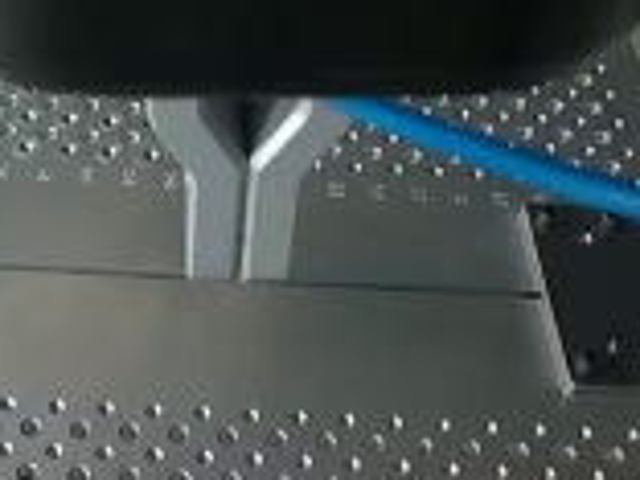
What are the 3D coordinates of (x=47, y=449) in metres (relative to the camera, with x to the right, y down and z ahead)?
(-0.108, 0.083, 0.488)

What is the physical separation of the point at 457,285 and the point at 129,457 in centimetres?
17.6

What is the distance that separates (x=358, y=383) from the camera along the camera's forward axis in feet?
1.764

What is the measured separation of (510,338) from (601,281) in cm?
5.7

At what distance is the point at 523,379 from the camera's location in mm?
556

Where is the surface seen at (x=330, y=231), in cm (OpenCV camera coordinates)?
(0.5, -0.4, 58.5)

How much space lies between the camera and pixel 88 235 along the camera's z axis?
1.822 feet

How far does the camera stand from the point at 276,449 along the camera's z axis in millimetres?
509

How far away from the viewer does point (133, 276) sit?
1.797 feet

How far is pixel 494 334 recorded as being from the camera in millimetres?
569

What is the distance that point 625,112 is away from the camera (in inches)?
26.55

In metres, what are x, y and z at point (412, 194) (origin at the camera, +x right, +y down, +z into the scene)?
(0.044, -0.022, 0.610)

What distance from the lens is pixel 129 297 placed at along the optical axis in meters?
0.539

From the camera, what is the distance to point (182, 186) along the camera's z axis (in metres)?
0.584
